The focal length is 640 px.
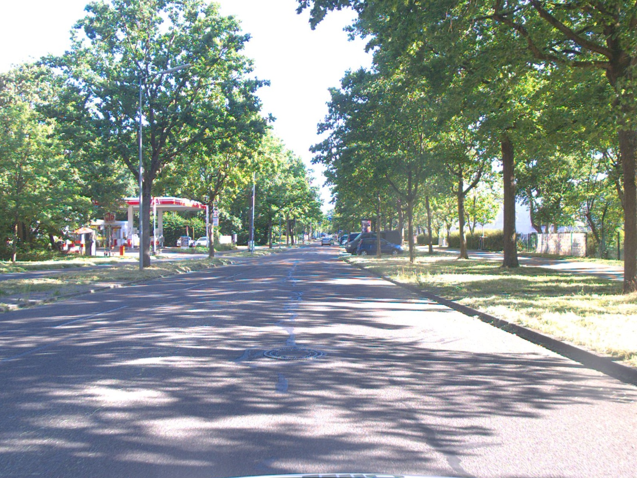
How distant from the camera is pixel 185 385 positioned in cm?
667

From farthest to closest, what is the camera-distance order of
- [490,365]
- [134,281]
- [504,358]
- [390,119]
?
[390,119]
[134,281]
[504,358]
[490,365]

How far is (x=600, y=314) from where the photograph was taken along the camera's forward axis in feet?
38.1

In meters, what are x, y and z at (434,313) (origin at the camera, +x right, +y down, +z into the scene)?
(2.39, 1.45, 13.23)

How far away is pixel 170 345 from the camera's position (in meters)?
9.06

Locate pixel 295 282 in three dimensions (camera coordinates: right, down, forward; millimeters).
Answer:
(-783, 1388, 21626)

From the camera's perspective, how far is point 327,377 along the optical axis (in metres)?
7.07

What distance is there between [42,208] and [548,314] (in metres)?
32.7

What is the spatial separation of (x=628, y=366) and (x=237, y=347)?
4982 mm

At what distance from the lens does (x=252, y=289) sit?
18878 millimetres

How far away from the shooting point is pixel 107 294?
19.9 meters

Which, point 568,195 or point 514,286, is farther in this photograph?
point 568,195

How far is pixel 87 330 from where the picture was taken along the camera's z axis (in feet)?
37.2

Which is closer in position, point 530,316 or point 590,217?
point 530,316

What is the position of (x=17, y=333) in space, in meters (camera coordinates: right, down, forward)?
(-5.35, 1.59, 11.43)

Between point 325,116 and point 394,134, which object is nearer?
point 394,134

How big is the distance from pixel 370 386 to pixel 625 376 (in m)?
3.09

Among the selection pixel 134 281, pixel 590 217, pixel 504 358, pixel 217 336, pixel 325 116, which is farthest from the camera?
pixel 590 217

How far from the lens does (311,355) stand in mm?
8237

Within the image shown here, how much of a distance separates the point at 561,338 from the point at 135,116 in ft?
79.2

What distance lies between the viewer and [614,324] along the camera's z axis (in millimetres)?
10270

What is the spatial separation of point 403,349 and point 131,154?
24001mm

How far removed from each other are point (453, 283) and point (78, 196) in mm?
27382
